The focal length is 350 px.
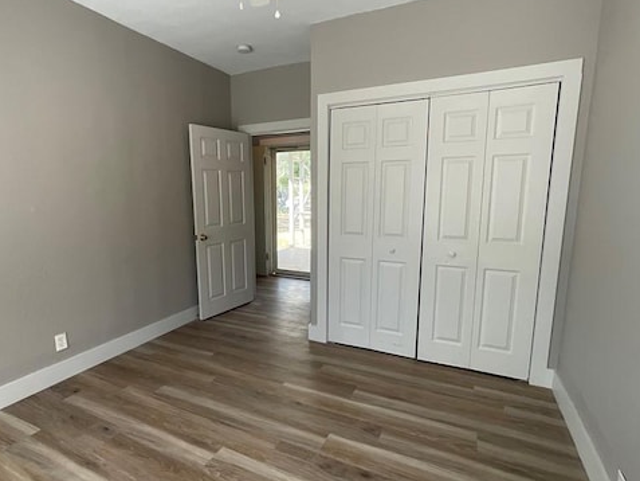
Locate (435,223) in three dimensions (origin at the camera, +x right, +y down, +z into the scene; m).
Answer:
(0.82, -0.12, 2.68)

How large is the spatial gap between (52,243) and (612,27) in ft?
11.6

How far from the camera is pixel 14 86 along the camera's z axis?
2027 mm

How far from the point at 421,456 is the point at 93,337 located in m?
2.43

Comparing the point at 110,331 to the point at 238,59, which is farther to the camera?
the point at 238,59

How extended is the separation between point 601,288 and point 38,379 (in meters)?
3.36

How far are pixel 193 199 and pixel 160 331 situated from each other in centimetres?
129

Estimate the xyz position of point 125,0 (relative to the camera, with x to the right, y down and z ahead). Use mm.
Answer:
(-1352, -1650, 2352)

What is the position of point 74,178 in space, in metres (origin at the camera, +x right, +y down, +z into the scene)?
(-1.77, -0.45, 2.40)

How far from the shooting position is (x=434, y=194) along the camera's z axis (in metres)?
2.66

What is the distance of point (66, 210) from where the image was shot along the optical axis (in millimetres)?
2355

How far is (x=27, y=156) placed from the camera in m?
2.11

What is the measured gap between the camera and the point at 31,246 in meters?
2.16

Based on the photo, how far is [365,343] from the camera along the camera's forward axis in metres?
3.01

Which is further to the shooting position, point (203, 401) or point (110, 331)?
point (110, 331)

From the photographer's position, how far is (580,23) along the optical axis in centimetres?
224

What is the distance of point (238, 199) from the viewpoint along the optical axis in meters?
3.94

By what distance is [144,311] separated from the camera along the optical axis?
304cm

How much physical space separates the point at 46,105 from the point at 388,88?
7.74 ft

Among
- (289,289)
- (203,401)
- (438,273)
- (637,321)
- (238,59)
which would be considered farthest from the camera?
(289,289)

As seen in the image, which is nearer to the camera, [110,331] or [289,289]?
[110,331]

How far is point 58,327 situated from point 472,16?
3.52 m

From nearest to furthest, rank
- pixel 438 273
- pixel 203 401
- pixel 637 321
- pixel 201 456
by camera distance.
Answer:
pixel 637 321 → pixel 201 456 → pixel 203 401 → pixel 438 273
